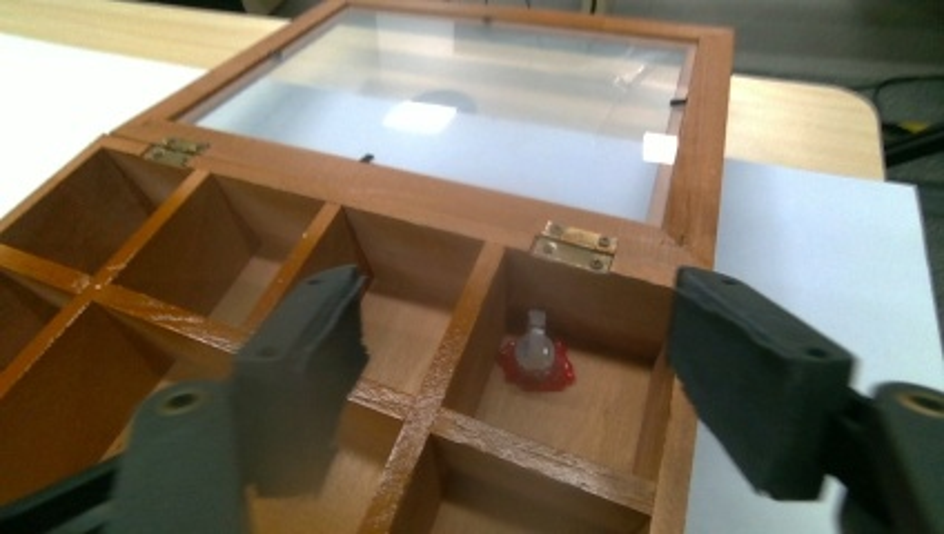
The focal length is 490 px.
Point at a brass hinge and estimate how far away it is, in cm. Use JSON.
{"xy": [577, 248], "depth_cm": 15.8}
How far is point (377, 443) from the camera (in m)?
0.160
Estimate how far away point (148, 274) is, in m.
0.179
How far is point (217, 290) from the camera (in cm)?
21.3
